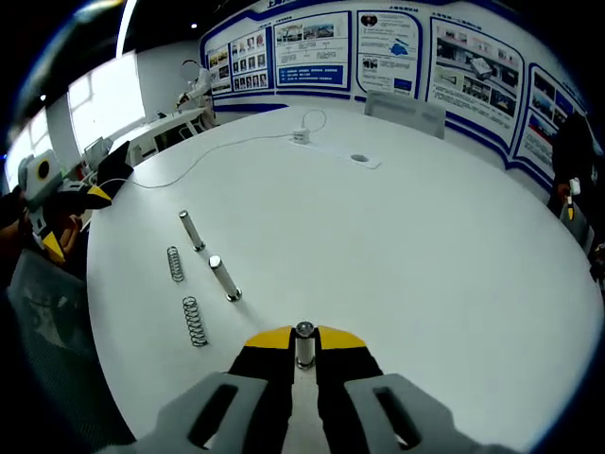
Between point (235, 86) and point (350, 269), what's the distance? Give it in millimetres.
That's roughly 3859 millimetres.

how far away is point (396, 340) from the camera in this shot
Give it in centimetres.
Close to 15.2 centimetres.

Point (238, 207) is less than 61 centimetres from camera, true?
yes

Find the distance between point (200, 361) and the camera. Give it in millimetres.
136 millimetres, roughly.

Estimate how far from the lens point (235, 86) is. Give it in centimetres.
268.1 centimetres or so.

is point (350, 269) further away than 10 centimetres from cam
yes

